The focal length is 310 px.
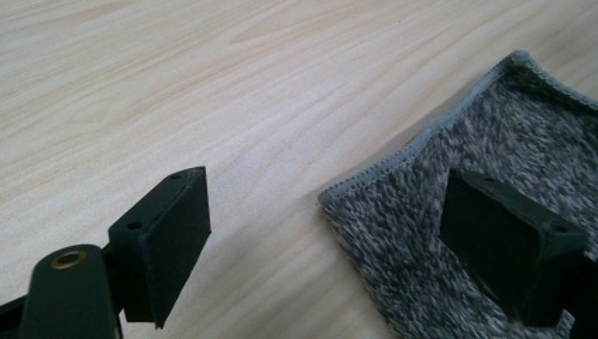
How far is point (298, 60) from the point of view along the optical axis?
160 mm

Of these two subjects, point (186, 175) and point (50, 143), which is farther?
point (50, 143)

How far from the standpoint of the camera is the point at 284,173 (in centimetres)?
13.4

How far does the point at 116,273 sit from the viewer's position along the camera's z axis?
2.46 inches

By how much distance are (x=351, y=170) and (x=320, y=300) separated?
56mm

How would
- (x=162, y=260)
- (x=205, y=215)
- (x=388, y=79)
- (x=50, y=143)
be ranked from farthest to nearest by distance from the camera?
(x=388, y=79), (x=50, y=143), (x=205, y=215), (x=162, y=260)

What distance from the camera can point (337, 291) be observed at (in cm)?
11.6

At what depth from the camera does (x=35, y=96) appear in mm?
141

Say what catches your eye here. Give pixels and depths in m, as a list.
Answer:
- towel [494,141]: 0.140 m

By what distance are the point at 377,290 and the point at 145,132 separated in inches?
4.65

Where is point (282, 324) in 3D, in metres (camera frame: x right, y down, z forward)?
(-0.006, 0.056, 0.110)

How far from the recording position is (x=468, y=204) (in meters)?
0.08

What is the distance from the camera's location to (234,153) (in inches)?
5.35

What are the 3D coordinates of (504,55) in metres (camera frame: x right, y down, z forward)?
(0.116, -0.065, 0.172)

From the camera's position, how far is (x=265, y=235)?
0.401 feet

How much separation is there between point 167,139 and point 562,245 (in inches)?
5.42

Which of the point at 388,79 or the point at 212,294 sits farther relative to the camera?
the point at 388,79

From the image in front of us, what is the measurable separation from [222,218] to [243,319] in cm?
3.9
